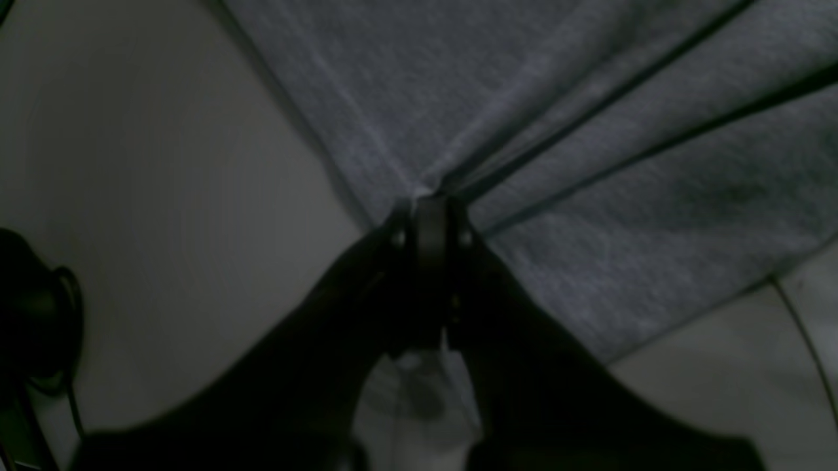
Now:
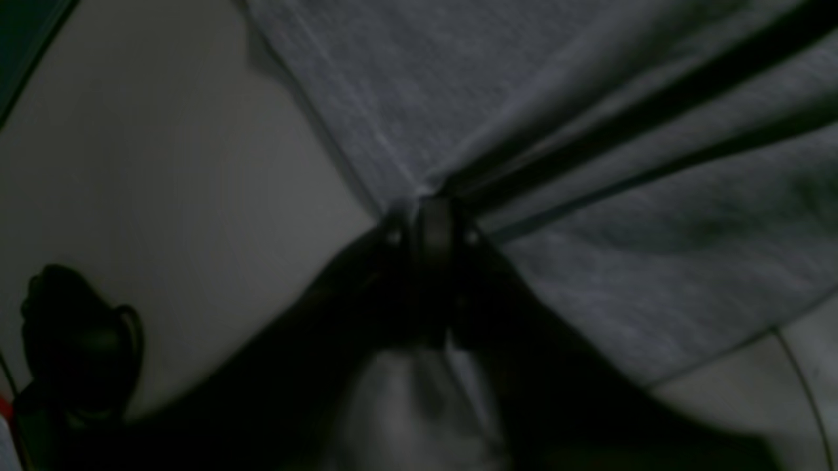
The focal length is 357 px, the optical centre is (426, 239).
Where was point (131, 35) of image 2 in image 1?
out of view
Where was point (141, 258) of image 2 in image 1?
[81, 216]
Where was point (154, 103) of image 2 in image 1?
[81, 43]
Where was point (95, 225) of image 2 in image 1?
[33, 184]
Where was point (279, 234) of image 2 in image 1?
[217, 175]
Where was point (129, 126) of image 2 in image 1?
[58, 72]
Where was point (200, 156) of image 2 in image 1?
[131, 97]
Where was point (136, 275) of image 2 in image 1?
[78, 234]
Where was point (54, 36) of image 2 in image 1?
out of view
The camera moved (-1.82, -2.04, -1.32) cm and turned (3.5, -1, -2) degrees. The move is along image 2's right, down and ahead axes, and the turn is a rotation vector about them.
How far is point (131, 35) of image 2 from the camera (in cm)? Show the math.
Match in image 1: out of view, so can't triangulate
Depth ~ 23.1 cm
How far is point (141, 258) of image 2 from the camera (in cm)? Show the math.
Match in image 1: (81, 216)
Lens distortion: small
Without the rotation = (81, 216) rotated by (-3.5, 1, 2) degrees = (94, 226)
Disparity in x = 94 - 141 = -47 px
Pixels from centre = 94 - 426 = -332 px
Depth = (focal length * move right - pixels from centre * move ahead) / disparity = (357 * (-1.82) - (-332) * (-1.32)) / (-47) = (-649.74 - 438.24) / (-47) = -1087.98 / (-47) = 23.1 cm
